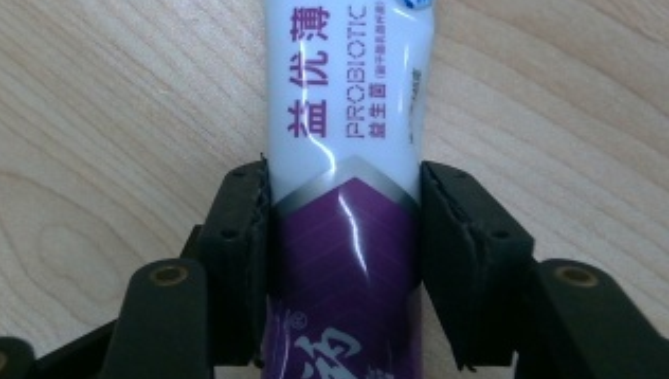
Operator: From the camera's point of view, which is nearer: the point at (185, 238) or the point at (335, 60)?
Robot: point at (335, 60)
Operator: From where this photo was taken, how far away is the point at (303, 170)? (Unit: centimetres)
Robot: 8.2
Operator: For the point at (286, 106) and the point at (56, 282), whose distance to the camera is larger?
Robot: point at (56, 282)
Operator: Is the point at (174, 272) out past 9cm from the camera?
Robot: No
Operator: The point at (437, 322) — depth? (Unit: centimetres)
Robot: 10.7
Operator: Compute the norm of the vector from the point at (174, 272) to the point at (56, 282). (Unit: centimetres)
Robot: 6.0
